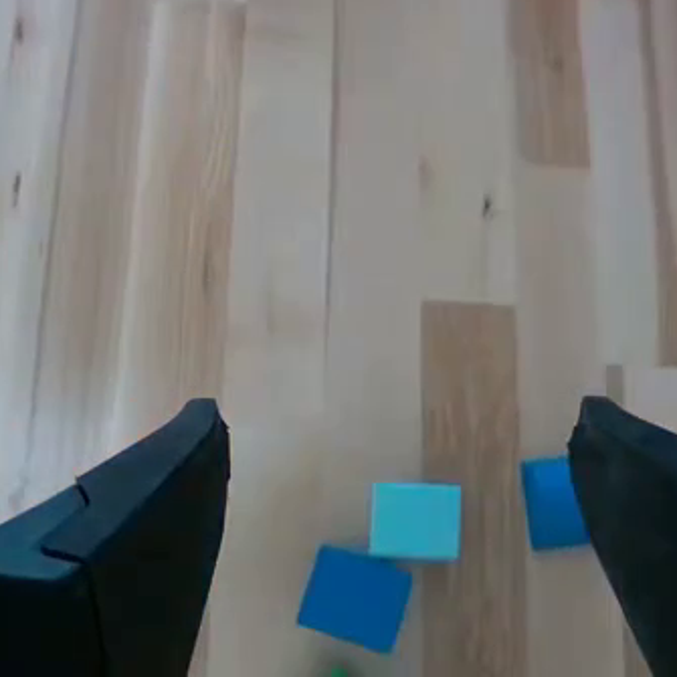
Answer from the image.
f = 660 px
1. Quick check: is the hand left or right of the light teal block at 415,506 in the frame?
Left
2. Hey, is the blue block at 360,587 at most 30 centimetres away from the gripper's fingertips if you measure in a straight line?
Yes
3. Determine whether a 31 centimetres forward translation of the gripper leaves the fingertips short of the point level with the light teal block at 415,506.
No
